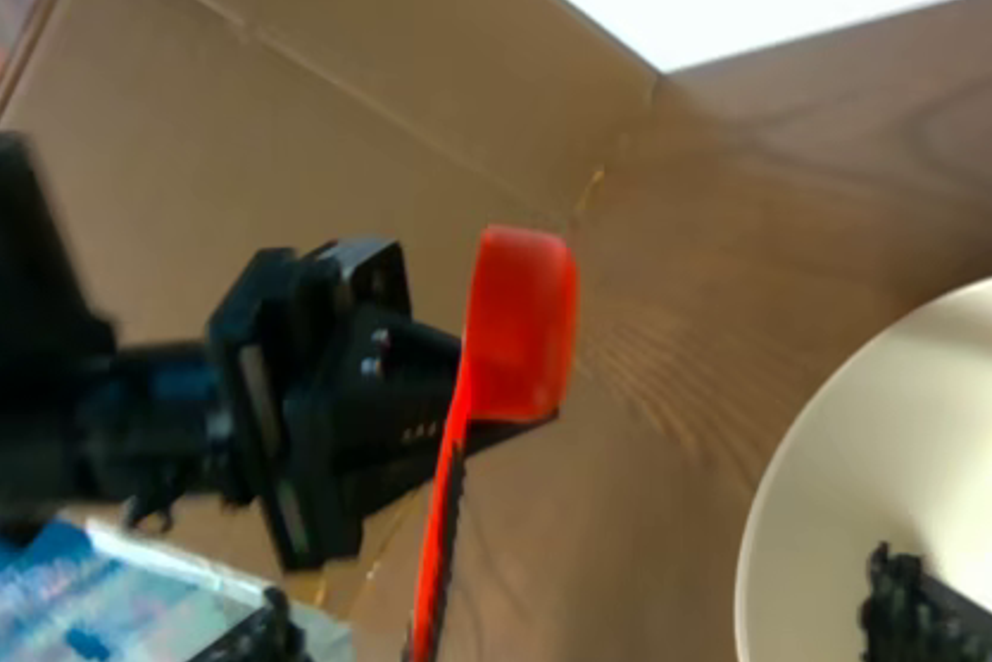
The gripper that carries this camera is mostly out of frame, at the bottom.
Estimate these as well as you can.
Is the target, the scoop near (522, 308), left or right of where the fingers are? left
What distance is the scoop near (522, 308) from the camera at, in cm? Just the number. 22.4
